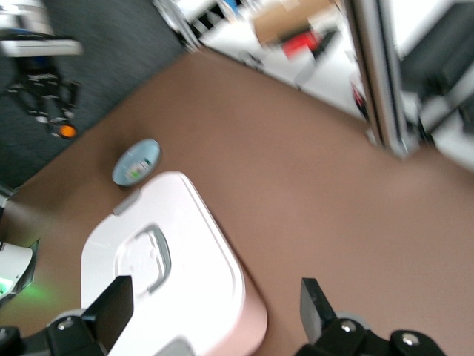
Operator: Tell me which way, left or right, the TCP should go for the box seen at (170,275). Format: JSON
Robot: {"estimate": "left"}
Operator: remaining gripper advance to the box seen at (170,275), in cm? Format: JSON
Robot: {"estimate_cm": 21}
